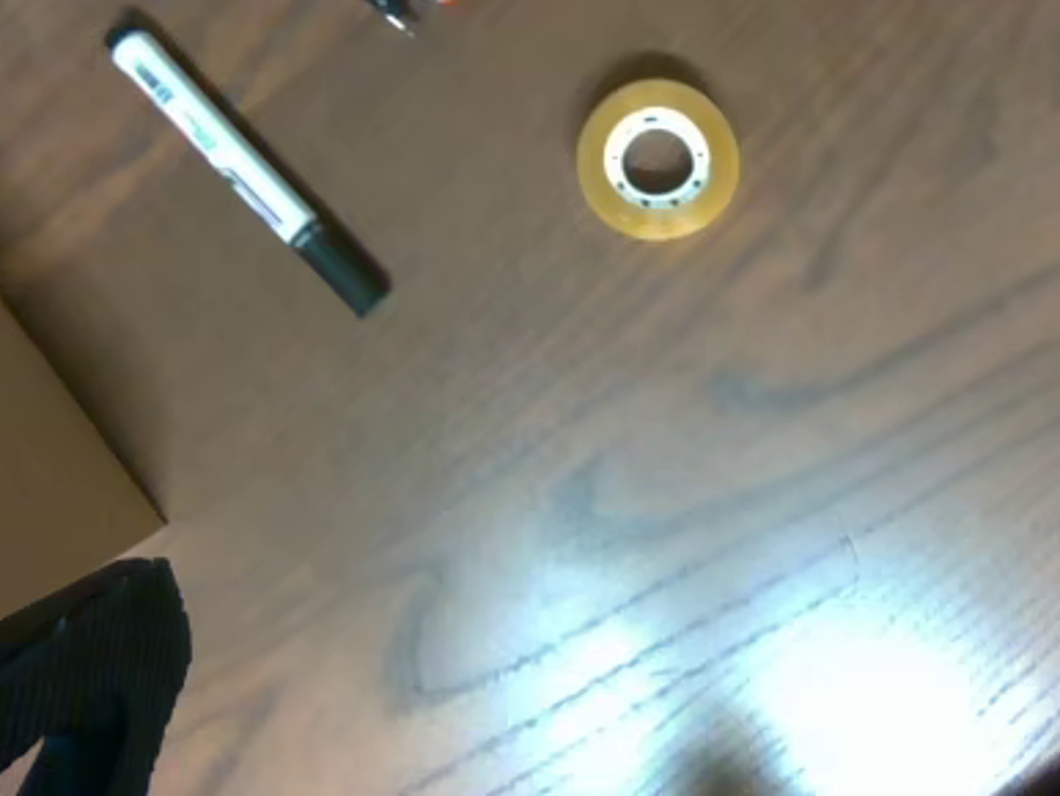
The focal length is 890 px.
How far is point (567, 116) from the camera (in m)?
0.32
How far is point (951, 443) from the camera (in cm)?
32.6
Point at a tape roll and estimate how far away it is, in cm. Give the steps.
Location: (657, 105)
Endpoints: (659, 80), (659, 240)
Size in pixels = 240 - 80 = 160 px
True size ≈ 5.5 cm
Distance from the camera = focal length · true size / size in pixels = 890 · 5.5 / 160 = 30.6 cm
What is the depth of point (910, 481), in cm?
32.8
